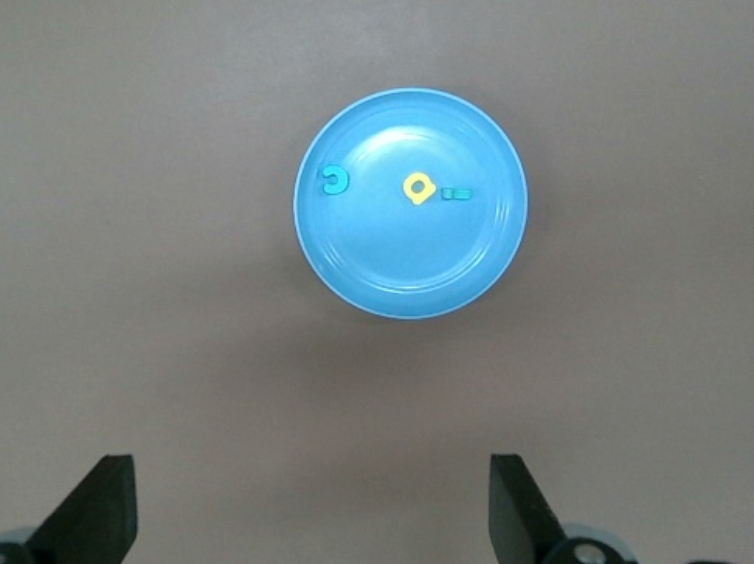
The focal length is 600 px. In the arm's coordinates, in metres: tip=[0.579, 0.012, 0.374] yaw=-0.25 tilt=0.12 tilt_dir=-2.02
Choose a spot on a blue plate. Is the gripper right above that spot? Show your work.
Blue plate: pixel (411, 183)
Spot straight below the gripper: (350, 222)
Offset right in the image ≈ 0.053 m
Offset up in the image ≈ 0.034 m
Image right, in the arm's axes = (cos(yaw), sin(yaw)) = (cos(-0.25), sin(-0.25)) = (0.969, -0.247)
Image up, in the arm's axes = (-sin(yaw), cos(yaw)) = (0.247, 0.969)
Move = offset right × image right + offset up × image up = 0.053 × (0.969, -0.247) + 0.034 × (0.247, 0.969) = (0.060, 0.020) m
Target = tip + move = (0.579, 0.012) + (0.060, 0.020) = (0.639, 0.032) m
Distance to move = √(0.060² + 0.020²) = 0.063 m
Lined up (within 0.02 m)? 0.063 ≥ 0.02, so no
